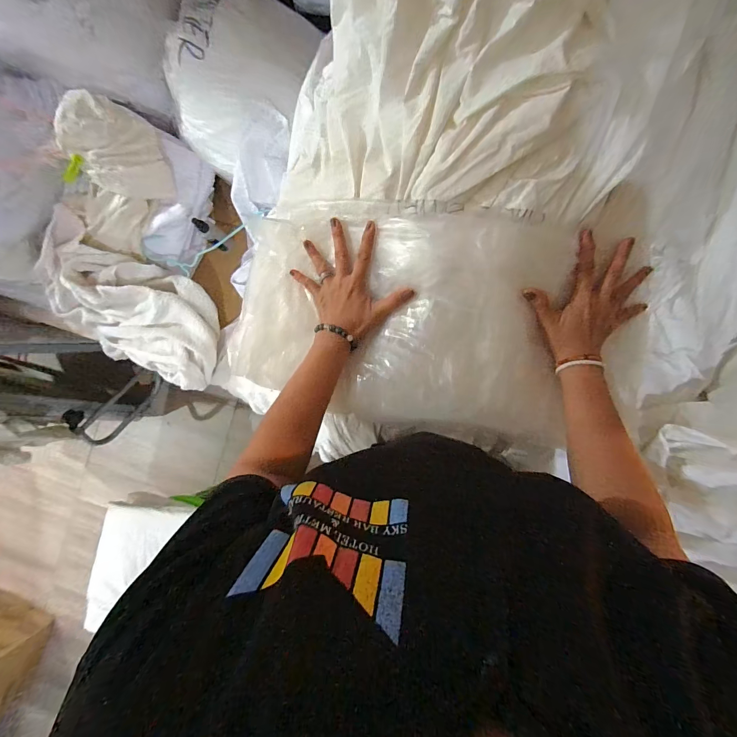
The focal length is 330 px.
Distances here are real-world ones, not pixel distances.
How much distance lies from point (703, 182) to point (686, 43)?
0.175 m

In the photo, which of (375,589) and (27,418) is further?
(27,418)

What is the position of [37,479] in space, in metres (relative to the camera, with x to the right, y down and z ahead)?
(-1.551, 0.517, 1.558)

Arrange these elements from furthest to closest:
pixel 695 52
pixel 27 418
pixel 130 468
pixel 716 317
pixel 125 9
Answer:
pixel 130 468 → pixel 27 418 → pixel 125 9 → pixel 716 317 → pixel 695 52

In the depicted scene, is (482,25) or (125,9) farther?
(125,9)

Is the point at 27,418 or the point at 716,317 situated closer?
the point at 716,317

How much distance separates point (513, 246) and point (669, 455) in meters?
0.349

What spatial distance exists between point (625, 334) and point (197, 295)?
835mm

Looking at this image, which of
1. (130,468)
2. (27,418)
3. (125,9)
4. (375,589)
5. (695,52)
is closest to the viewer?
(375,589)

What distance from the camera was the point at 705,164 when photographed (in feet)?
1.440

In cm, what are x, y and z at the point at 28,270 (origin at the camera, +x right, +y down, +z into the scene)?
(-75.3, -21.7, 73.2)

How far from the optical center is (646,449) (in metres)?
0.465

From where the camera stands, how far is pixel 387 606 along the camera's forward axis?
17.2cm

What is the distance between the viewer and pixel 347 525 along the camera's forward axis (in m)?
0.219

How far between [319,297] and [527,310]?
29.8 cm

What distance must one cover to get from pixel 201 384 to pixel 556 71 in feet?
2.715

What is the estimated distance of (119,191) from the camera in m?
0.679

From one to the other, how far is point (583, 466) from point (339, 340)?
0.352 meters

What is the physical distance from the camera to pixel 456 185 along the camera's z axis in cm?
41.4

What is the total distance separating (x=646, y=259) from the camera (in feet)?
1.521

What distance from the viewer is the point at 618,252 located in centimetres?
44.9

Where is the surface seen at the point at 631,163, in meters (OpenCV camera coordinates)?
(0.308, -0.240, 0.385)

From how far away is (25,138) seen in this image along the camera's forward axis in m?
0.630
